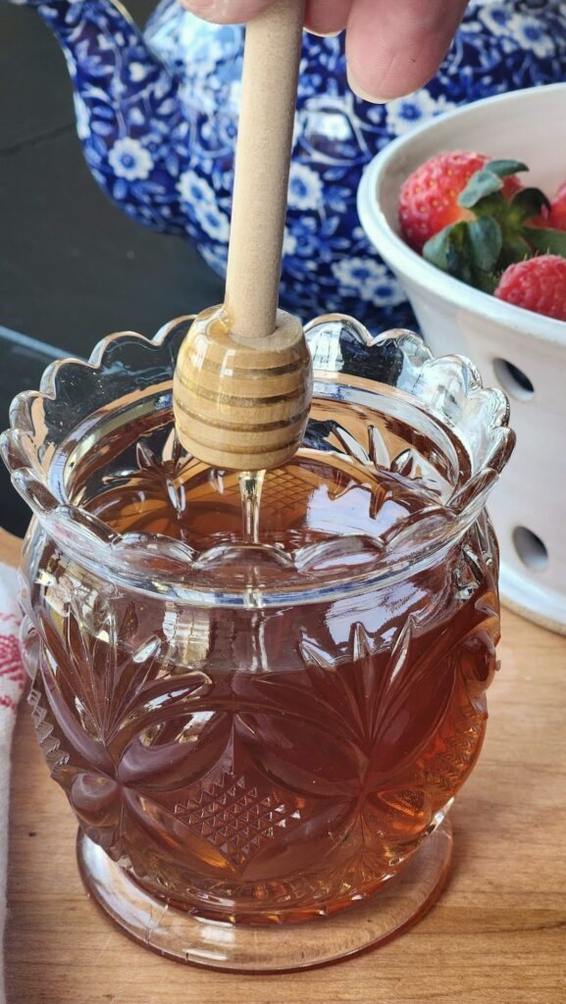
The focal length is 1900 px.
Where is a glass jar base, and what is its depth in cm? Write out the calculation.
Pixel: (274, 936)
Edges: (111, 919), (428, 910)
Size in pixels = √((428 − 111)² + (919 − 910)²) = 317 px
Real size ≈ 6.2 cm
Distance = focal length × real size ÷ size in pixels = 1900 × 6.2 ÷ 317 = 37.2 cm
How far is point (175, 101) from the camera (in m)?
0.564
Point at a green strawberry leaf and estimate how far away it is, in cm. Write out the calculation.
Pixel: (451, 252)
Edges: (440, 230), (471, 285)
Size in pixels = √((471 − 440)² + (285 − 230)²) = 63 px
Real size ≈ 1.6 cm
Distance = focal length × real size ÷ size in pixels = 1900 × 1.6 ÷ 63 = 48.3 cm
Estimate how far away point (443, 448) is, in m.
0.385
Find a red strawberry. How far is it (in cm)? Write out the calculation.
Pixel: (440, 195)
Edges: (401, 225), (488, 158)
Size in pixels = √((488 − 401)² + (225 − 158)²) = 110 px
Real size ≈ 2.8 cm
Distance = focal length × real size ÷ size in pixels = 1900 × 2.8 ÷ 110 = 48.4 cm
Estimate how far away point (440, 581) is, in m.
0.356
